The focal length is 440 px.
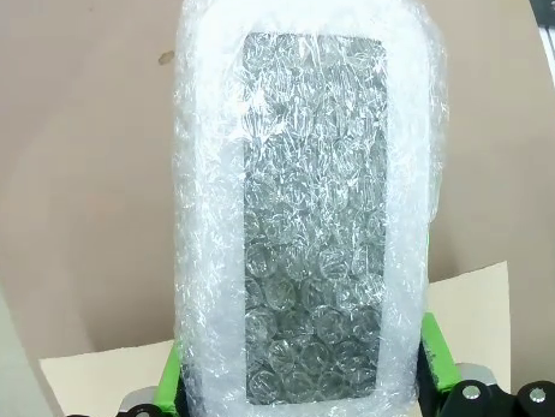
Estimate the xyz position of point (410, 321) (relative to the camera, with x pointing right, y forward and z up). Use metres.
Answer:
(0.037, 0.116, -0.032)

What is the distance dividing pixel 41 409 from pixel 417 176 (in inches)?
69.97

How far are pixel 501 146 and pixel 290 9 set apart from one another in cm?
33.5

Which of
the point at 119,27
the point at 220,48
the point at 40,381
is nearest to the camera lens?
the point at 220,48

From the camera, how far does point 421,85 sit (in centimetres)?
10.7

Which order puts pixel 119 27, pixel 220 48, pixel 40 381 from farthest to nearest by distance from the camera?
1. pixel 40 381
2. pixel 119 27
3. pixel 220 48

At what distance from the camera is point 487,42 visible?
1.164 ft

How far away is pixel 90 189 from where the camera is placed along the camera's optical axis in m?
0.375

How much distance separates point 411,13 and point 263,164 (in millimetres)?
57

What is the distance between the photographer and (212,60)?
10.1 cm

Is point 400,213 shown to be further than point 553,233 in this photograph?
No

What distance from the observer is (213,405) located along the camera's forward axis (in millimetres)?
113

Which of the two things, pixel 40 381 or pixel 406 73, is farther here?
pixel 40 381

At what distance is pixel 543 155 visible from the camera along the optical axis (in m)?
0.366

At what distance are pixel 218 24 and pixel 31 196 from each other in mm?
357

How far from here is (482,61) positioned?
0.357 m

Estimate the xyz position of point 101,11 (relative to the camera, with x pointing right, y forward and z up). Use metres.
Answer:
(-0.164, 0.356, 0.185)

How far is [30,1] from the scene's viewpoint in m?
0.354

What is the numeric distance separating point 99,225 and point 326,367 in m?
0.320

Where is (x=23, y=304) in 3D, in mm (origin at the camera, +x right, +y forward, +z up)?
(-262, 389, -98)

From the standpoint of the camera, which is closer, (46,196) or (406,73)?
(406,73)

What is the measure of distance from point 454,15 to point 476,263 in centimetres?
23.3

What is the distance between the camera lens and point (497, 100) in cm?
36.1
